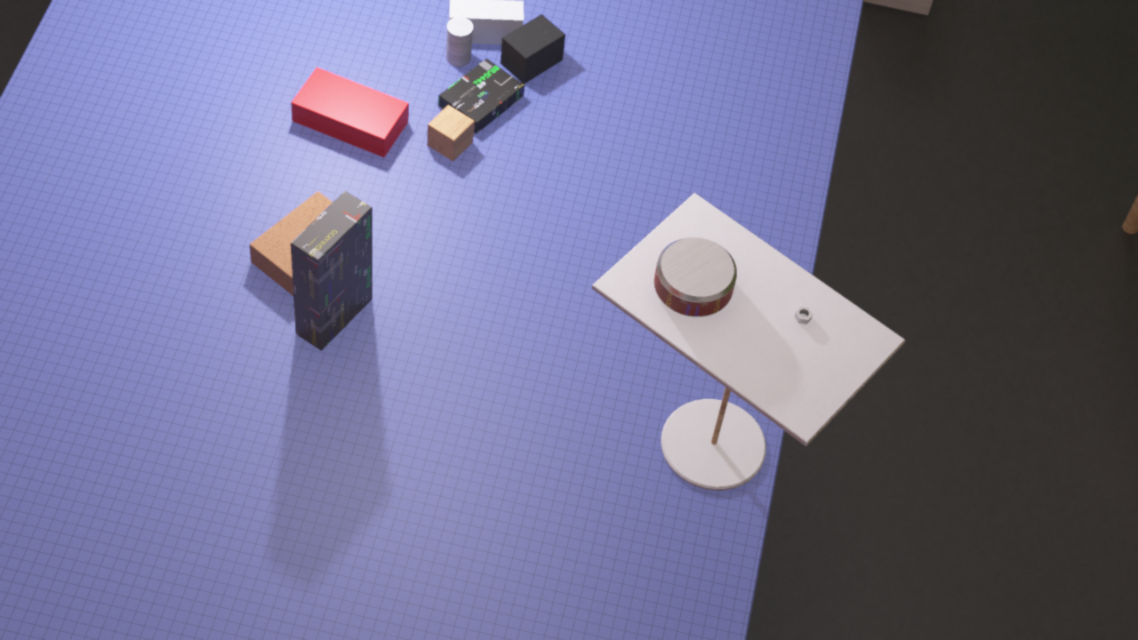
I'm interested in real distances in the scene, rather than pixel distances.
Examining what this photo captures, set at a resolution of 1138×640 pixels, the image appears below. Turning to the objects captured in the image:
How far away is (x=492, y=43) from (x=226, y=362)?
0.611 metres

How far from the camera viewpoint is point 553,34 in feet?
8.445

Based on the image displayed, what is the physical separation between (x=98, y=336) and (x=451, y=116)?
1.718 feet

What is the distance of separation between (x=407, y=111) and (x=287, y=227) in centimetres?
24.8

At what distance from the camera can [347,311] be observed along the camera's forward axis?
7.607 ft

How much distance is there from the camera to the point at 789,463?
3.233 meters

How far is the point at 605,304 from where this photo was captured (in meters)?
2.390

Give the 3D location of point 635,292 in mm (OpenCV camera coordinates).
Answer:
(70, -29, 2068)

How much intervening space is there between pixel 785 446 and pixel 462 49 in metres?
1.017

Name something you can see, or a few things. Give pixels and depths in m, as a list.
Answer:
- box [483,93]: 2.541 m
- nut [805,312]: 2.067 m

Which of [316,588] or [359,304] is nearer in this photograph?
[316,588]

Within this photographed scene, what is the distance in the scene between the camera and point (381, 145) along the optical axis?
2.477 meters

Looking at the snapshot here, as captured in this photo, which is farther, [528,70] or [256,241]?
[528,70]

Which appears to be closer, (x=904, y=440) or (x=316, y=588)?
(x=316, y=588)

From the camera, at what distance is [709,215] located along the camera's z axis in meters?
2.137

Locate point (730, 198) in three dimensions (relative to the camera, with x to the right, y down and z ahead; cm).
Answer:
(20.6, -15.5, 250.2)

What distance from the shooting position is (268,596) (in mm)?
2126

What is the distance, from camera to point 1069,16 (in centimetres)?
389.4
